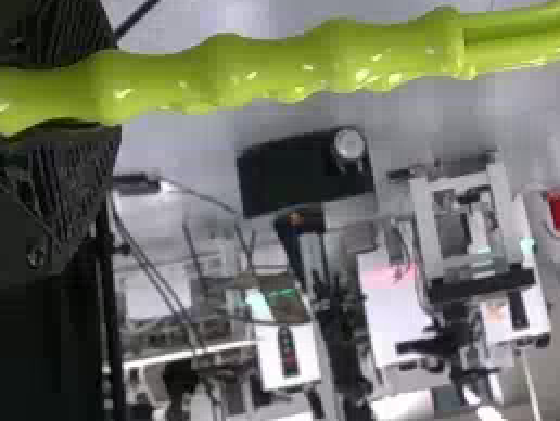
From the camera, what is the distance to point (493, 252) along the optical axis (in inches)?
174.24

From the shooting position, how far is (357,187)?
334.1cm

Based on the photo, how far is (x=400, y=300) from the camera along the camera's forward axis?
4985 mm

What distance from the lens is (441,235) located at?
446.4 cm

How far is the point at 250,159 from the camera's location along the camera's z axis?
3.419 metres

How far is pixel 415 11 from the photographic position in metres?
2.490

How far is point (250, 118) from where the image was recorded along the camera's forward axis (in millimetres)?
3142

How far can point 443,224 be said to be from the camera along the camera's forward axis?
14.667 feet
